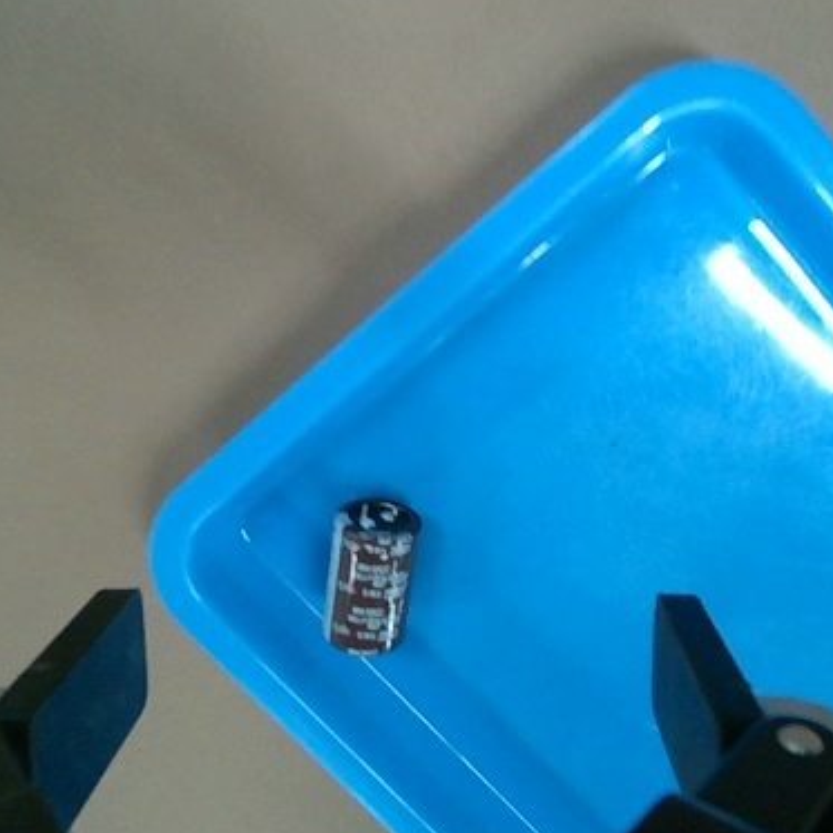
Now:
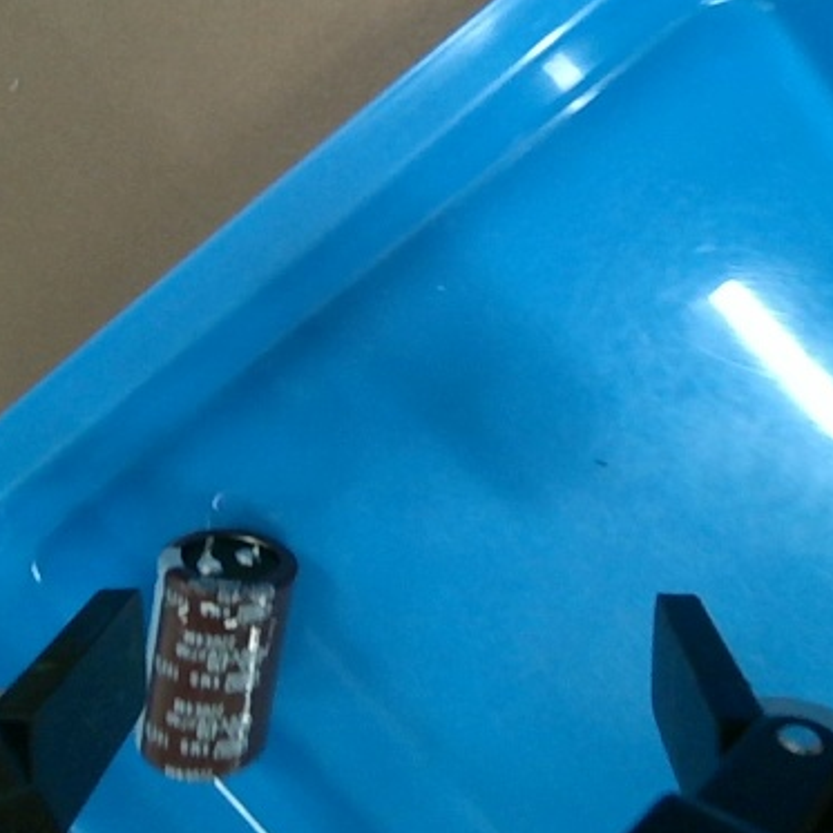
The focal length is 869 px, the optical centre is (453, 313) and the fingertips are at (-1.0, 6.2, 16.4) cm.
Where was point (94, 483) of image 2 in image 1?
[285, 475]
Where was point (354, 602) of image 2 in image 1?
[458, 541]
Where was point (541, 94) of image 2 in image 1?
[567, 221]
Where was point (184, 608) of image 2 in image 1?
[355, 549]
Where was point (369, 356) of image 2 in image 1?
[459, 382]
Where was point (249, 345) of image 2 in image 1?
[385, 382]
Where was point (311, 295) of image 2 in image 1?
[423, 349]
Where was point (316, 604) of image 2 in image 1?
[431, 544]
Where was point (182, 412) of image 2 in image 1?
[341, 425]
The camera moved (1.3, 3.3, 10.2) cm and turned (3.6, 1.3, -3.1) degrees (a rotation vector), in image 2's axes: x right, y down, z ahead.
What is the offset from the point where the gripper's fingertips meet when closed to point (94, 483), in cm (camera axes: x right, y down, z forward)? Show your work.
Same point in image 1: (285, 475)
Lens distortion: small
Without the rotation = (285, 475) rotated by (-3.6, -1.3, 3.1) degrees = (252, 523)
Shift in x = 252 − 94 = 158 px
Pixels from centre = 252 − 453 = -201 px
Depth = (focal length × move right − pixels from centre × move ahead) ÷ shift = (869 × 1.3 − (-201) × 10.2) ÷ 158 = (1129.7 − (-2050.2)) ÷ 158 = 3179.9 ÷ 158 = 20.1 cm
Right of the camera = (x − centre x) × depth ÷ focal length = (94 − 453) × 20.1 ÷ 869 = -8.3 cm
Down from the camera = (y − centre y) × depth ÷ focal length = (483 − 313) × 20.1 ÷ 869 = 3.9 cm
From the fingertips = (right, down, depth) − fingertips = (-8.3, 3.9, 20.1) − (-1.0, 6.2, 16.4) = (-7.3, -2.3, 3.7) cm
Between the fingers? no
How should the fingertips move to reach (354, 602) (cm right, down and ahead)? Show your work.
Same point in image 1: (458, 541)
Lens distortion: small
Without the rotation = (458, 541) rotated by (-3.6, -1.3, 3.1) degrees = (424, 600)
Shift in x = 424 − 354 = 70 px
Pixels from centre = 424 − 453 = -29 px
Depth = (focal length × move right − pixels from centre × move ahead) ÷ shift = (869 × 1.3 − (-29) × 10.2) ÷ 70 = (1129.7 − (-295.8)) ÷ 70 = 1425.5 ÷ 70 = 20.4 cm
Right of the camera = (x − centre x) × depth ÷ focal length = (354 − 453) × 20.4 ÷ 869 = -2.3 cm
Down from the camera = (y − centre y) × depth ÷ focal length = (602 − 313) × 20.4 ÷ 869 = 6.8 cm
From the fingertips = (right, down, depth) − fingertips = (-2.3, 6.8, 20.4) − (-1.0, 6.2, 16.4) = (-1.3, 0.6, 4.0) cm
Between the fingers? no
